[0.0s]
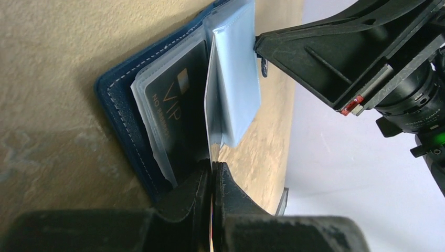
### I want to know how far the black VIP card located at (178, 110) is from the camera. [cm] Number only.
11.5

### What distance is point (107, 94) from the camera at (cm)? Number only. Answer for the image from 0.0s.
8.2

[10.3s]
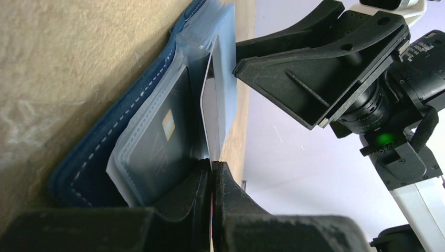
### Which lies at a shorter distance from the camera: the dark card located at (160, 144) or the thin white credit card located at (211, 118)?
dark card

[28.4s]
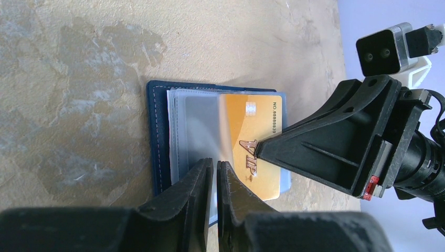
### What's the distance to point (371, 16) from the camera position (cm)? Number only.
50.9

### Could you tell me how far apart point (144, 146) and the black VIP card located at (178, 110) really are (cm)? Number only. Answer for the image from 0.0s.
2.5

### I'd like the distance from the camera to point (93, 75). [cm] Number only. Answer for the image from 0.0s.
8.1

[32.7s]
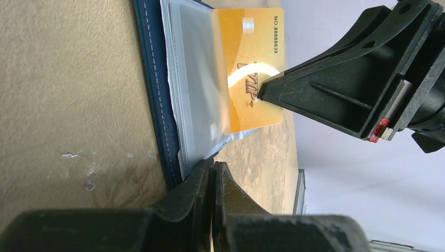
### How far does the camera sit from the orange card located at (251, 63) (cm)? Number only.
16.3

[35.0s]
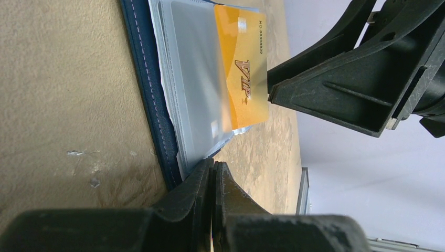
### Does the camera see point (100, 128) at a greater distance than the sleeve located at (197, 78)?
no

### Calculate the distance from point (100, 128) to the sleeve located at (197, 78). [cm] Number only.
6.1

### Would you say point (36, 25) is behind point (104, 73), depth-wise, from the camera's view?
no

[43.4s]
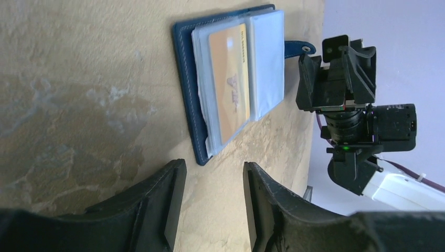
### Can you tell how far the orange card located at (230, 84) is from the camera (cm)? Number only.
17.9

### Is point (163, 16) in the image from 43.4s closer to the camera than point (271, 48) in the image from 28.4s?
yes

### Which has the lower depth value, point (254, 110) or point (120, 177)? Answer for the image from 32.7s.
point (120, 177)

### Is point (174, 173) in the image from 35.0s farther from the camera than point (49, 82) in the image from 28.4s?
yes

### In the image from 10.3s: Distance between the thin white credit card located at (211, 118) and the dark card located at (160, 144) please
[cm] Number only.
4.7

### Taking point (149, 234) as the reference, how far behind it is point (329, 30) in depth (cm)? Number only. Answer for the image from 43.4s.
43.7

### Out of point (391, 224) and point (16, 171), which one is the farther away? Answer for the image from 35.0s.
point (391, 224)

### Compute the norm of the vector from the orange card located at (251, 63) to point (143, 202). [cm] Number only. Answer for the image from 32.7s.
11.5

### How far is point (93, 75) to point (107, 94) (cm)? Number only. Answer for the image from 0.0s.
0.8

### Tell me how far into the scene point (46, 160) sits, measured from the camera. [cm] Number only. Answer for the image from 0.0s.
7.2

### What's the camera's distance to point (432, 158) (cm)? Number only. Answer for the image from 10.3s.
25.1

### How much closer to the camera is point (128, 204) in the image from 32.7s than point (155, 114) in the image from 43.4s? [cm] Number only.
3.6

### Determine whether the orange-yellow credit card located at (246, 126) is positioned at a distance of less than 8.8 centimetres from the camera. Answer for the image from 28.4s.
no

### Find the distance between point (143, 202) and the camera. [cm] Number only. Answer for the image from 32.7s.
10.7

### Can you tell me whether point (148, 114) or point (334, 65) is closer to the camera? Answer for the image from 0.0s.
point (148, 114)

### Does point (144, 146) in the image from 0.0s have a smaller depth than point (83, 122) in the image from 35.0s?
no

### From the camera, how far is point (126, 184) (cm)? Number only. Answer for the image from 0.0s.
10.4

